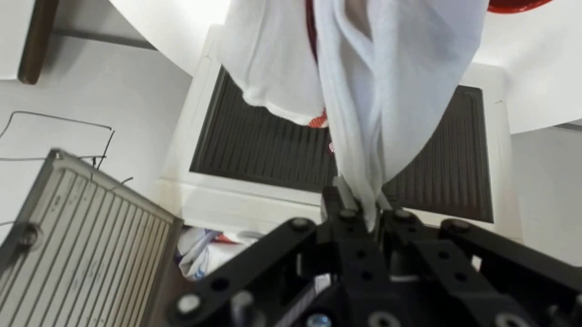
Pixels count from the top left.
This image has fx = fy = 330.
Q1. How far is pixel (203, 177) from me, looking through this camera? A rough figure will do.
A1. about 44cm

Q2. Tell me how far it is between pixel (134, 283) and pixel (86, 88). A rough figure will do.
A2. about 60cm

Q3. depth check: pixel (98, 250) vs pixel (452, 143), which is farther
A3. pixel (452, 143)

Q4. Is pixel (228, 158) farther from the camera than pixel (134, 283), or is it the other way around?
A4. pixel (228, 158)

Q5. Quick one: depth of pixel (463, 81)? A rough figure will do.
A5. about 48cm

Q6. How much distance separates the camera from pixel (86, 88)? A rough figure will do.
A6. about 79cm

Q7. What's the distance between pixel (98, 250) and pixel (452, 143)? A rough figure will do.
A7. about 44cm

